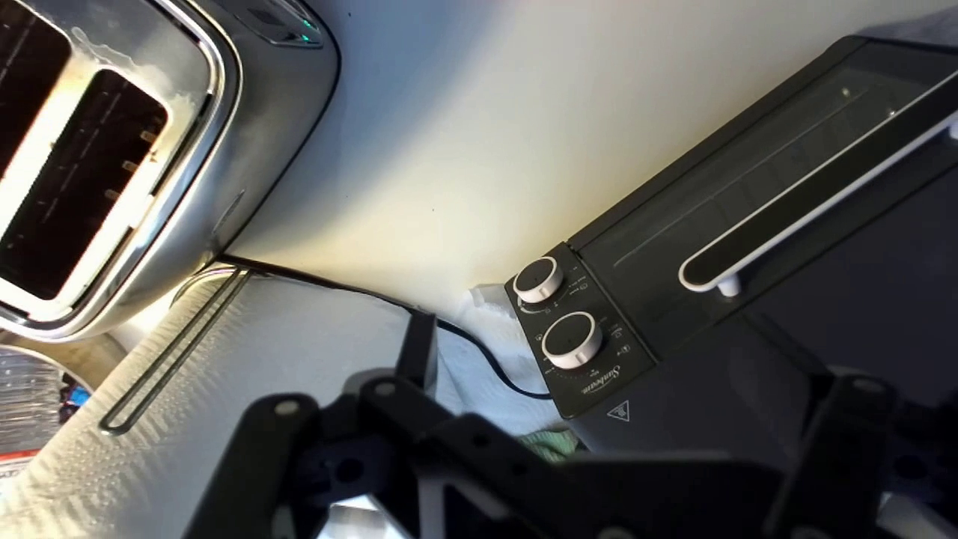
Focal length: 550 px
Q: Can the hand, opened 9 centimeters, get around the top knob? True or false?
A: true
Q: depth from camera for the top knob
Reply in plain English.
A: Along the camera's viewing axis, the top knob is 44.2 centimeters out.
